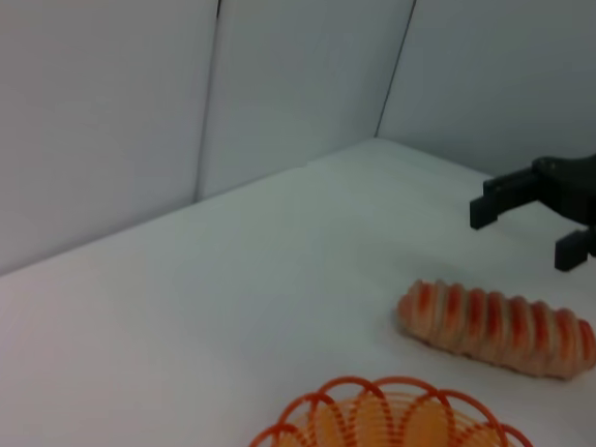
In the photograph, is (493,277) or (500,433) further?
(493,277)

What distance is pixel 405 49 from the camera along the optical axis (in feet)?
2.694

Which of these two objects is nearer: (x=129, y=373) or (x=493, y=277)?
(x=129, y=373)

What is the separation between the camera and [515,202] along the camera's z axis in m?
0.404

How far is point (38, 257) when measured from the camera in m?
0.452

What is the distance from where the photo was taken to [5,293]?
41.1cm

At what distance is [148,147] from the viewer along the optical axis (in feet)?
1.633

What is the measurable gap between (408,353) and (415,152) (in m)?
0.459

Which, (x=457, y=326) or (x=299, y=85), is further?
(x=299, y=85)

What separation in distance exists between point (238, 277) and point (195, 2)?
210 mm

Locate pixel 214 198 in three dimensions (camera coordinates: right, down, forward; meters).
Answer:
(-0.079, -0.024, 0.597)

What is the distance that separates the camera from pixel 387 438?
1.075 feet

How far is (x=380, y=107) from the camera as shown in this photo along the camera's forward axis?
841 millimetres

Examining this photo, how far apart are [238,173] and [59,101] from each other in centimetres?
23.2

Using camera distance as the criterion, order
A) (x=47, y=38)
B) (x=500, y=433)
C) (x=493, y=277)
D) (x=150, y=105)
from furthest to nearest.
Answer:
(x=493, y=277)
(x=150, y=105)
(x=47, y=38)
(x=500, y=433)

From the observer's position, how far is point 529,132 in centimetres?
79.1

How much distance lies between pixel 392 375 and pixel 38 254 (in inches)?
10.23

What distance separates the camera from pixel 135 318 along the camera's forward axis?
0.412 metres

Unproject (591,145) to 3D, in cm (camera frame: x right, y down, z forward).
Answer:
(35.3, -9.4, 76.5)

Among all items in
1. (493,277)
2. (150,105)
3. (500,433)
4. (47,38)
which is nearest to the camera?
(500,433)

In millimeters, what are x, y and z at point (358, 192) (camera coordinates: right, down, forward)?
(66, -33, 683)

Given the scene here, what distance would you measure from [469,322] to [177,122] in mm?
275

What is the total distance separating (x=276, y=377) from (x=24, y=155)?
21.3 cm
